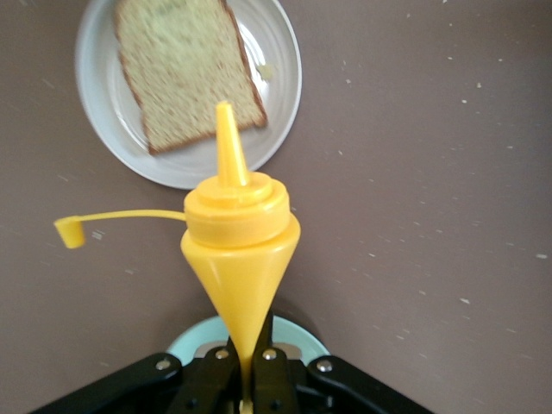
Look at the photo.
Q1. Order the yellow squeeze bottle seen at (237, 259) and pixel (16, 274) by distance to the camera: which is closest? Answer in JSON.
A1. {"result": "yellow squeeze bottle seen at (237, 259)"}

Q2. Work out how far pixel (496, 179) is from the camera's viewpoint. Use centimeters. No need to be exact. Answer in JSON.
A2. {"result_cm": 33}

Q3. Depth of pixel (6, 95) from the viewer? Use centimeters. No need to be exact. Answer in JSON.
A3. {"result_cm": 32}

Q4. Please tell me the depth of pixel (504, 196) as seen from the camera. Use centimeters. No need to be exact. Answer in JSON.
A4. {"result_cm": 33}

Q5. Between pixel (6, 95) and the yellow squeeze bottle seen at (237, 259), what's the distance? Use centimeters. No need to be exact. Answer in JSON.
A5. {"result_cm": 35}

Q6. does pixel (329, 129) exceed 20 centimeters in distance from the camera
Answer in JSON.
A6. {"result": true}

